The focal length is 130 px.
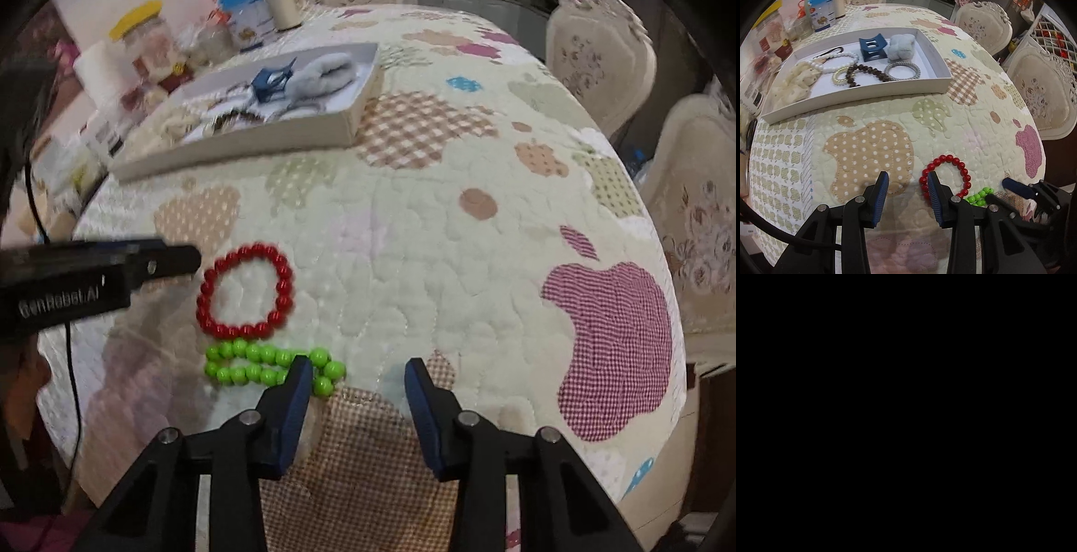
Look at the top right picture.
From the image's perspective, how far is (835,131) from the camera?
151 millimetres

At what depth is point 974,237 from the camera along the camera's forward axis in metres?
0.04

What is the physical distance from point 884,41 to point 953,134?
20.4cm

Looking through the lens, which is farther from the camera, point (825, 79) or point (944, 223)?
point (825, 79)

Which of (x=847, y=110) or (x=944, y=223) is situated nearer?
(x=944, y=223)

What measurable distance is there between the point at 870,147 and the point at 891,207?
75 mm

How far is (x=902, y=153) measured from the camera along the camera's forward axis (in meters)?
0.15

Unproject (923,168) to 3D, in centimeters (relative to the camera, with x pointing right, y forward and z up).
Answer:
(1.7, 15.0, -3.2)

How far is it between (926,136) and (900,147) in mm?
37

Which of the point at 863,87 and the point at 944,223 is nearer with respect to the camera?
the point at 944,223

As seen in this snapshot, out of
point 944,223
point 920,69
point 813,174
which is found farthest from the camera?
point 920,69

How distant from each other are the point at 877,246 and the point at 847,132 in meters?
0.15

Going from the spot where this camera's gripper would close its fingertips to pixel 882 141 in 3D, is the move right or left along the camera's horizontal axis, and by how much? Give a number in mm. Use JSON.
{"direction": "left", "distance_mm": 31}

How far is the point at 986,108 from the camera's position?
0.658 feet

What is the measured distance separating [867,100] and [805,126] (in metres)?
0.10

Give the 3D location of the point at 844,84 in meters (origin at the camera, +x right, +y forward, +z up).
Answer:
(-0.103, 0.175, 0.092)

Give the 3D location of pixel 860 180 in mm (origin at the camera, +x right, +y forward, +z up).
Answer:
(-55, 136, -44)

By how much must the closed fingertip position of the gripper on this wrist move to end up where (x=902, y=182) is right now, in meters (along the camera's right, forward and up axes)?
(-0.007, 0.011, -0.011)

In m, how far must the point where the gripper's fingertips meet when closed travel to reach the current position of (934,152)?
0.05

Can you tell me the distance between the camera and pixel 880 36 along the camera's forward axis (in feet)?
0.63

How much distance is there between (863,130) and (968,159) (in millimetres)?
144

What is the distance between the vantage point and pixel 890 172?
144mm

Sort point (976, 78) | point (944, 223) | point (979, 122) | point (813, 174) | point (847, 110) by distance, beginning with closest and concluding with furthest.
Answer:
point (944, 223), point (813, 174), point (847, 110), point (979, 122), point (976, 78)

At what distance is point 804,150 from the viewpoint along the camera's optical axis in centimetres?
13.6

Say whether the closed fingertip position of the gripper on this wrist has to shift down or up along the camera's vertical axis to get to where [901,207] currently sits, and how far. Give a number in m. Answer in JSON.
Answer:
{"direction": "down", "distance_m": 0.039}

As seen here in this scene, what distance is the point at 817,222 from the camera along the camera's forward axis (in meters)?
0.05

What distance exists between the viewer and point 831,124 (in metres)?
0.15
